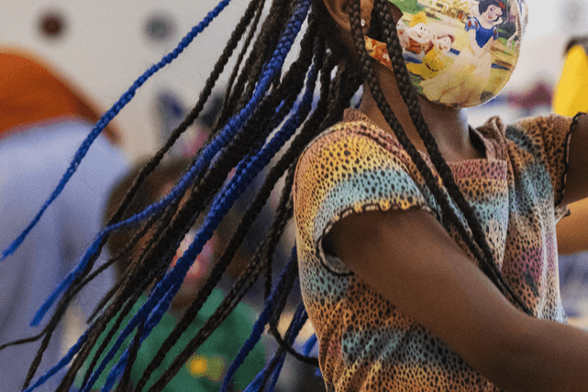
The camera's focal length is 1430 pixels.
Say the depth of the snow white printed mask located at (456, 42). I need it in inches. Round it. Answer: 41 in
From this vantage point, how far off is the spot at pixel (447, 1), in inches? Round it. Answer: 41 in
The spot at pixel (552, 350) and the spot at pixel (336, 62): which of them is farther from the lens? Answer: The spot at pixel (336, 62)
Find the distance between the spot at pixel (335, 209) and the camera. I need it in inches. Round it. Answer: 38 in
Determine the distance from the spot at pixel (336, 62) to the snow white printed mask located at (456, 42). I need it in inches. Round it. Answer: 5 in
